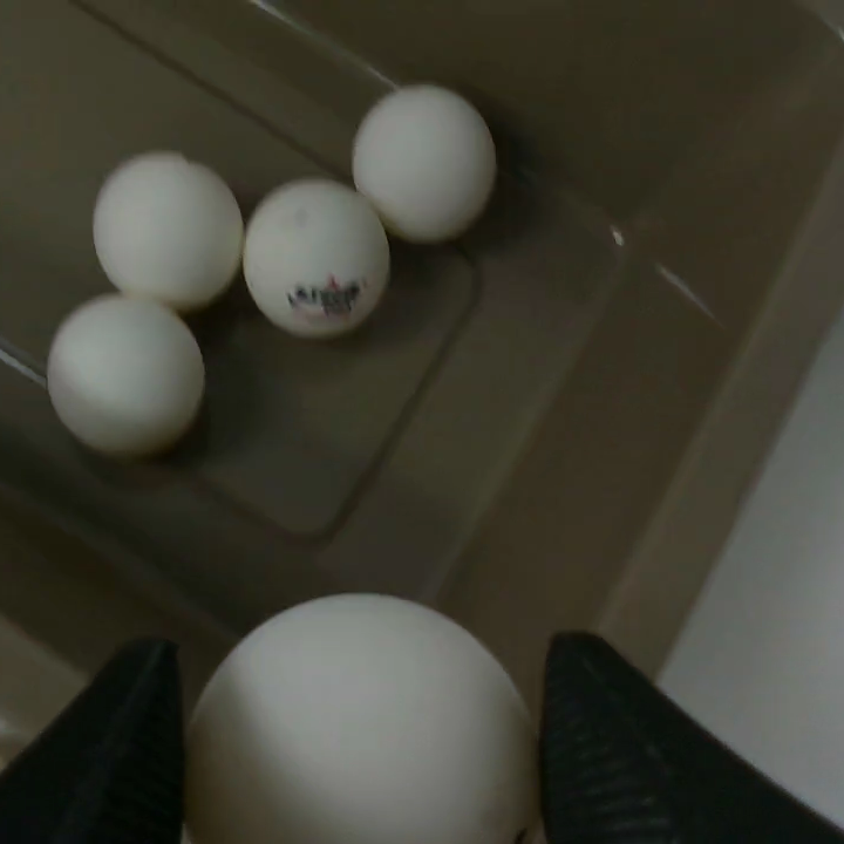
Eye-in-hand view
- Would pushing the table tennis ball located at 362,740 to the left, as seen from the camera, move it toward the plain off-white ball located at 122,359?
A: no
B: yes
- B
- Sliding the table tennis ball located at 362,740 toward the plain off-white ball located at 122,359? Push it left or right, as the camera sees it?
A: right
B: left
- B
